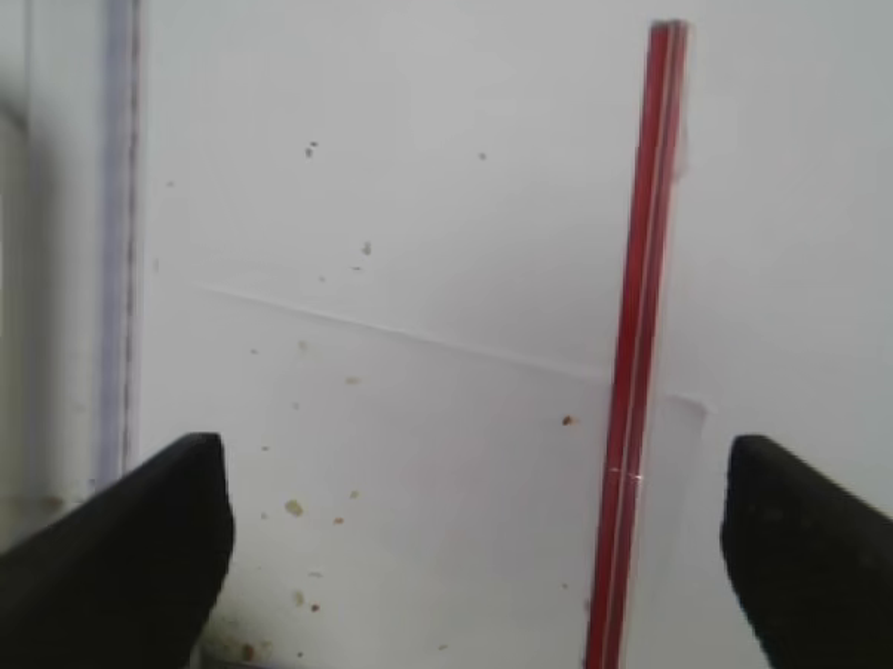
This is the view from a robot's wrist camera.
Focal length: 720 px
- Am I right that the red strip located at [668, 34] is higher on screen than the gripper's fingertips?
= yes
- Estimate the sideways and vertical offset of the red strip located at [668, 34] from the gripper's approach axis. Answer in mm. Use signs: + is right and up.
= 54, 66
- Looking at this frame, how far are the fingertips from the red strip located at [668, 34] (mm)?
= 145
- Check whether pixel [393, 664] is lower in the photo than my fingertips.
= yes
